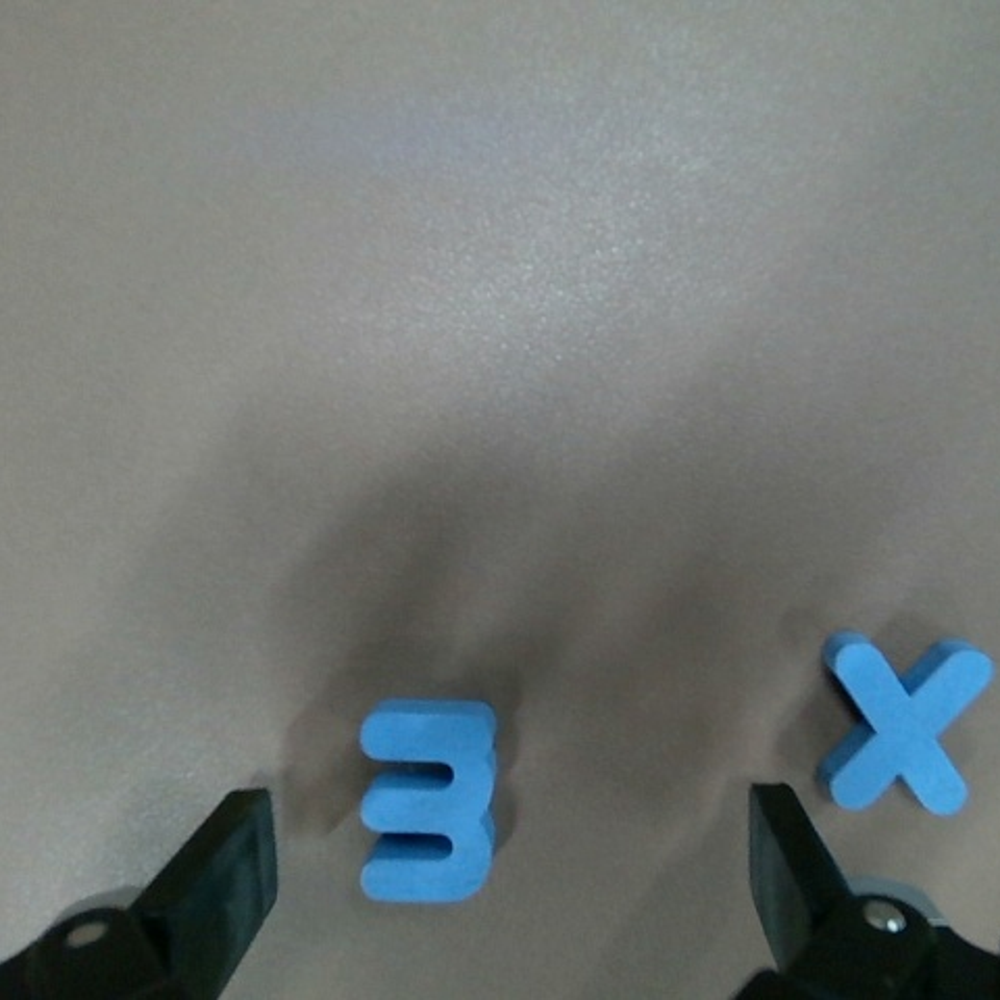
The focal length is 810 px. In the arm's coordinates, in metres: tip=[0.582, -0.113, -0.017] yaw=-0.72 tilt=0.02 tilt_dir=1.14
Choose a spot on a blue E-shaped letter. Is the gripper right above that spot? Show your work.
Blue E-shaped letter: pixel (430, 803)
Where the gripper would land: (514, 796)
Gap right in the picture ≈ -0.014 m
Gap up in the picture ≈ 0.009 m
Picture right, in the arm's axes = (cos(yaw), sin(yaw)) = (cos(-0.72), sin(-0.72)) = (0.752, -0.659)
Picture up, in the arm's axes = (-sin(yaw), cos(yaw)) = (0.659, 0.752)
Move = gap right × picture right + gap up × picture up = -0.014 × (0.752, -0.659) + 0.009 × (0.659, 0.752) = (-0.005, 0.016) m
New position = tip + move = (0.582, -0.113) + (-0.005, 0.016) = (0.577, -0.097) m
Distance to move = √((-0.005)² + 0.016²) = 0.017 m
Lined up (within 0.02 m)? 0.017 < 0.02, so yes
